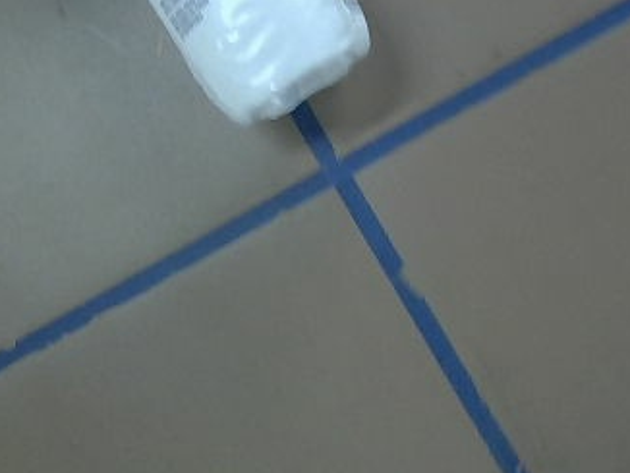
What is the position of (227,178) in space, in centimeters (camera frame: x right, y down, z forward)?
(-4.1, -2.7, 42.5)

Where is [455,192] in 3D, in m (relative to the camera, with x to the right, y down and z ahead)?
(0.065, -0.021, 0.413)

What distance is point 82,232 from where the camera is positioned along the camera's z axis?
0.43 m

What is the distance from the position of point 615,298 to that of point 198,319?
19.5 cm

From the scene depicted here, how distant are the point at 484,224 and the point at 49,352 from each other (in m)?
0.21

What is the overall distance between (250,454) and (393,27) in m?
0.21

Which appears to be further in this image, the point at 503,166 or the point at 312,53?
the point at 503,166

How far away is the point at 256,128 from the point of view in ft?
1.39

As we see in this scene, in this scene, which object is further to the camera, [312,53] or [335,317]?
[335,317]

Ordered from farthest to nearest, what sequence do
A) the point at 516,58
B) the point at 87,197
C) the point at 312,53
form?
1. the point at 87,197
2. the point at 516,58
3. the point at 312,53

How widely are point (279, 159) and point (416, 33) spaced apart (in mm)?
86

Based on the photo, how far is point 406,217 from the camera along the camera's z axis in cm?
41.6

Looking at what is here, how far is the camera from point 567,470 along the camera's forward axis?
414 mm

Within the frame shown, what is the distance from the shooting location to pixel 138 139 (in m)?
0.43

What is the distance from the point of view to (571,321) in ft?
1.34

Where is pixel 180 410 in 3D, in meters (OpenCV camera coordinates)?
(-0.063, 0.082, 0.433)

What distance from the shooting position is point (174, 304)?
0.43 metres

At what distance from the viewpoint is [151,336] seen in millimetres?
433

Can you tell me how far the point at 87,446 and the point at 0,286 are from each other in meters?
0.09

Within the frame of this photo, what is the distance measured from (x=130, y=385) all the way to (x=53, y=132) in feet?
0.41

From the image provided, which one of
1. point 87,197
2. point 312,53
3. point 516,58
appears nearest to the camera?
point 312,53

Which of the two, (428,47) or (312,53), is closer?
(312,53)

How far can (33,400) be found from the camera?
441 mm
